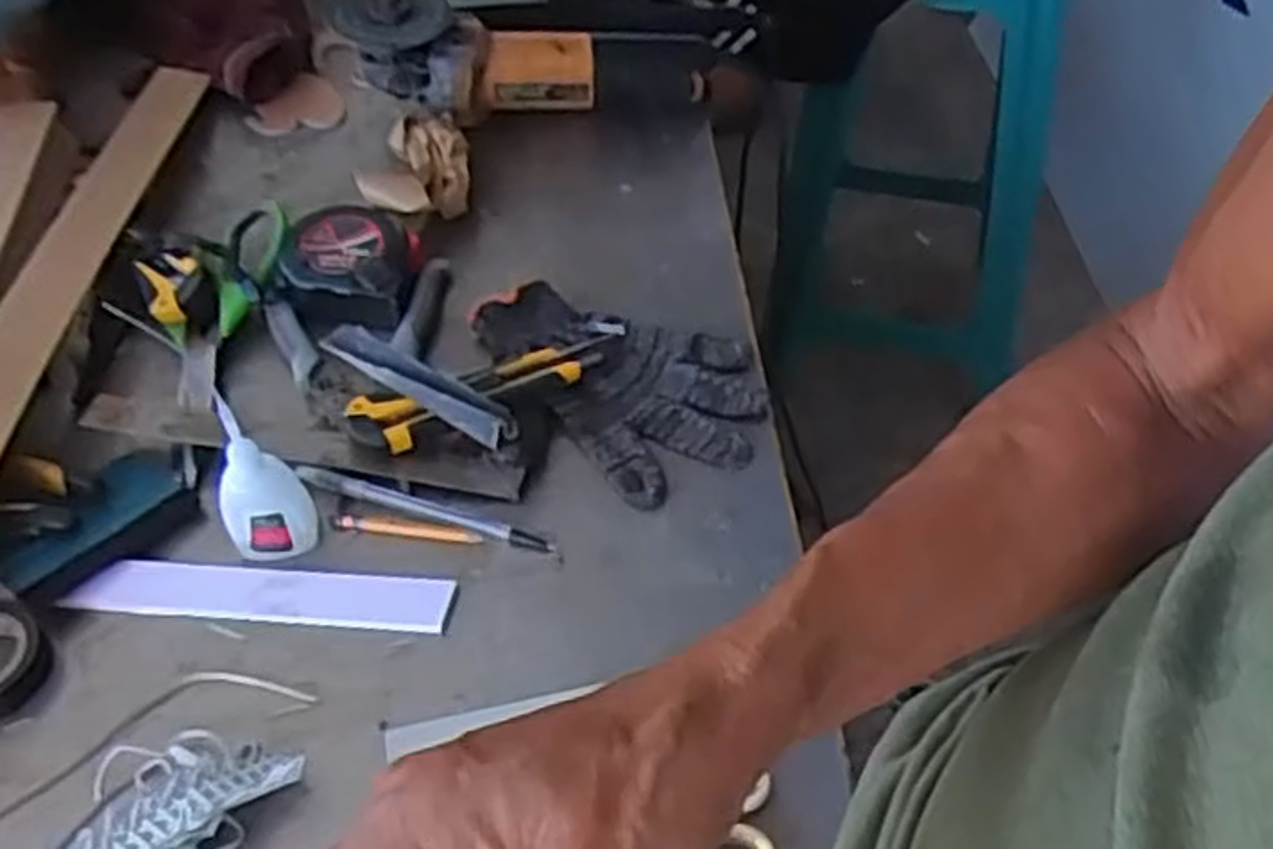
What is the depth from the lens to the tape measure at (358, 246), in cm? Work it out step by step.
Edges: (283, 242), (422, 260)
Real size across the line of sight ≈ 9.3 cm
Size in pixels = √((422 - 283)² + (260 - 242)²) = 140 px
Focal length ≈ 1150 px
Depth = focal length × real size / size in pixels = 1150 × 9.3 / 140 = 76.4 cm
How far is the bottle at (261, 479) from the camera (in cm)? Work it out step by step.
Edges: (215, 390), (297, 556)
Real size across the line of sight ≈ 9.7 cm
Size in pixels = √((297 - 215)² + (556 - 390)²) = 185 px
Depth = focal length × real size / size in pixels = 1150 × 9.7 / 185 = 60.3 cm
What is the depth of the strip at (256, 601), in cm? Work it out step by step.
Edges: (82, 583), (451, 606)
Real size across the line of sight ≈ 19.8 cm
Size in pixels = √((451 - 82)² + (606 - 583)²) = 370 px
Depth = focal length × real size / size in pixels = 1150 × 19.8 / 370 = 61.5 cm
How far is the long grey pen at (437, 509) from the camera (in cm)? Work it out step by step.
Edges: (294, 470), (556, 548)
Real size across the line of sight ≈ 15.5 cm
Size in pixels = √((556 - 294)² + (548 - 470)²) = 273 px
Depth = focal length × real size / size in pixels = 1150 × 15.5 / 273 = 65.3 cm
